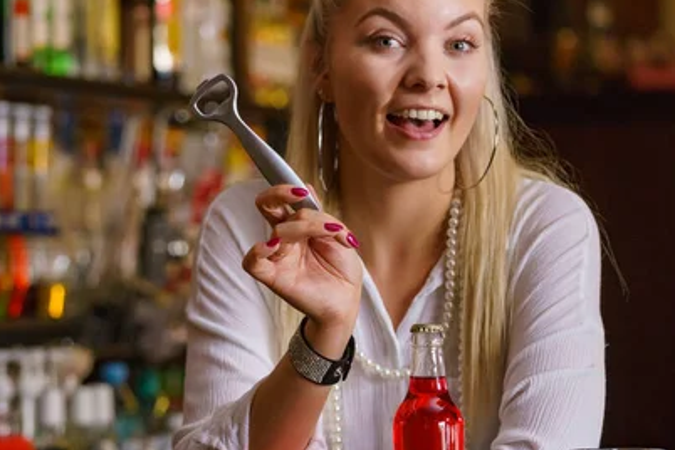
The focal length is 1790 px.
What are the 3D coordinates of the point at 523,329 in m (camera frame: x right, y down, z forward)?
(0.22, 0.12, 2.09)

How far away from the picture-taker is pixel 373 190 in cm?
223

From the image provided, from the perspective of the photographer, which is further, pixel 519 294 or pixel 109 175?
pixel 109 175

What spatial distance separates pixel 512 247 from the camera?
2.19 m

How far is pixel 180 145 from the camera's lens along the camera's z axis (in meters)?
4.38

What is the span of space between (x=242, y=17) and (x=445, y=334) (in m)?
2.52

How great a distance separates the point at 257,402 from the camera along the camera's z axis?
188cm

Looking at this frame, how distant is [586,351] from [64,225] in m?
2.12

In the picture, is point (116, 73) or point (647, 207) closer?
point (116, 73)

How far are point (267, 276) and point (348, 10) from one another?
552mm

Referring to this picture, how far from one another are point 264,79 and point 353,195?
2.56 m

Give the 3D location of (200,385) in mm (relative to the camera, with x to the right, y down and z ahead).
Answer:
(-162, 189, 2110)

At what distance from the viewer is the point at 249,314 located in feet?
7.09

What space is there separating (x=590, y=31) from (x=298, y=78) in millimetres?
4657

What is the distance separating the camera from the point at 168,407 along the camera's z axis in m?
4.22

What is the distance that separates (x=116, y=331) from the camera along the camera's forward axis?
4067mm

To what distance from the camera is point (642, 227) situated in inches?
210

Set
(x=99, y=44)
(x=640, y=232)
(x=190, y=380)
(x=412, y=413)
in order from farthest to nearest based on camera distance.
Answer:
(x=640, y=232)
(x=99, y=44)
(x=190, y=380)
(x=412, y=413)

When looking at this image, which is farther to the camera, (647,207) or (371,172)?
(647,207)

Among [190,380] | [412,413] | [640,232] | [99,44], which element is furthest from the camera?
[640,232]

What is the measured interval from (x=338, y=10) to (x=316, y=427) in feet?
1.81

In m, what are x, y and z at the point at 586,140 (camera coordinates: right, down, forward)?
(0.75, -0.26, 5.43)

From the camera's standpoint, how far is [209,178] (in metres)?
4.37
